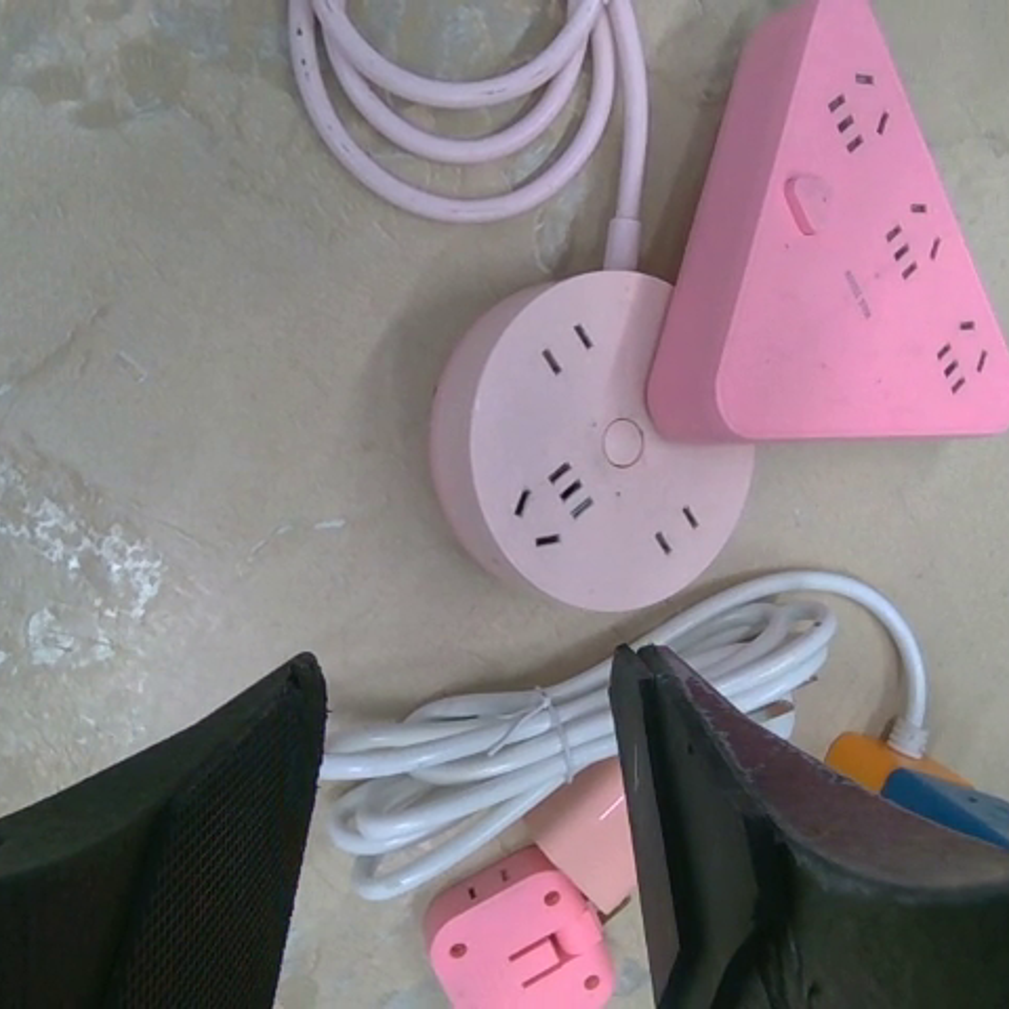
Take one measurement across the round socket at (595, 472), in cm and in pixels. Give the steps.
Physical size ≈ 10.1 cm
Endpoints: (505, 299), (661, 600)
Apparent size = √((661 − 505)² + (600 − 299)²) = 339 px
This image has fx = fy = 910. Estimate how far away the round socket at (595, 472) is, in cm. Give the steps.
Depth = focal length × physical size / apparent size = 910 × 10.1 / 339 = 27.1 cm
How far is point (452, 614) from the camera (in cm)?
30.0
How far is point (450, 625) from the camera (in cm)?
30.0
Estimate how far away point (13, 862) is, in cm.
6.7
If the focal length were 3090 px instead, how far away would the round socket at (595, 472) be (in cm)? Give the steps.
Depth = focal length × physical size / apparent size = 3090 × 10.1 / 339 = 92.1 cm
